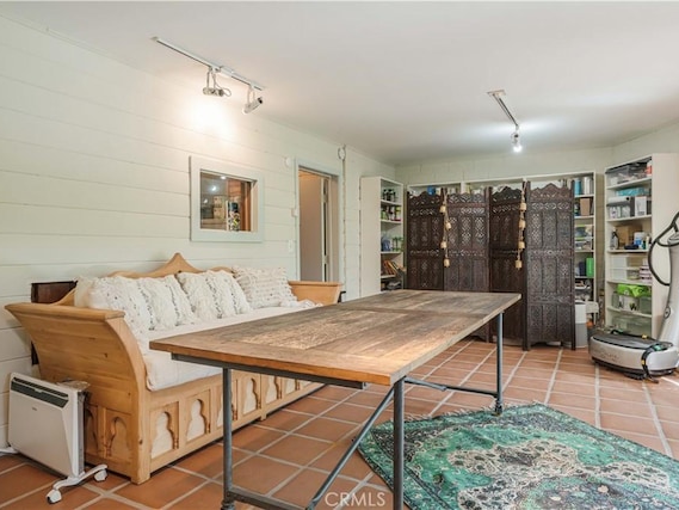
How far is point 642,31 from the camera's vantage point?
2812 mm

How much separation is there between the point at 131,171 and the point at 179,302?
41.6 inches

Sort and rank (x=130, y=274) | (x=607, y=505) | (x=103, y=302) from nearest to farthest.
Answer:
(x=607, y=505), (x=103, y=302), (x=130, y=274)

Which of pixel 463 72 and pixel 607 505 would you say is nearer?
pixel 607 505

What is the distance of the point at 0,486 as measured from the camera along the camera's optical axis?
2.15 m

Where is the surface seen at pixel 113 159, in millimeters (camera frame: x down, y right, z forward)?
(-680, -1605, 3089)

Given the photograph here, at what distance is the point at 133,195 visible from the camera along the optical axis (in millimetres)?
3218

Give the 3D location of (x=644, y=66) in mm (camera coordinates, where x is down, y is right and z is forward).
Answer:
(-1448, 2345, 3357)

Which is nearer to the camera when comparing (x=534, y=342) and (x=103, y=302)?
(x=103, y=302)

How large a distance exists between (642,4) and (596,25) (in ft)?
0.87

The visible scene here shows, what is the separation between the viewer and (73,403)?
2.14m

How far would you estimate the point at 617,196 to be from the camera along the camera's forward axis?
17.8ft

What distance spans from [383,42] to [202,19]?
1161 millimetres

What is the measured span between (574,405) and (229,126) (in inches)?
148

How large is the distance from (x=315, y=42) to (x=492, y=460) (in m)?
2.78

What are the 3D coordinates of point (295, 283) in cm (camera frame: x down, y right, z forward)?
(28, -43, 422)

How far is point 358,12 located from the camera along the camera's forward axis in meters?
2.54

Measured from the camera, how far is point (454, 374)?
4101mm

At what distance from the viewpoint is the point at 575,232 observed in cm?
589

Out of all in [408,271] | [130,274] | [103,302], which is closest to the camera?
[103,302]

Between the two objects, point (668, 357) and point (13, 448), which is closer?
point (13, 448)

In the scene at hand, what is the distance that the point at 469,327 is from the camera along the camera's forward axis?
6.45 feet

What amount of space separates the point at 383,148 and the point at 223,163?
2.75m
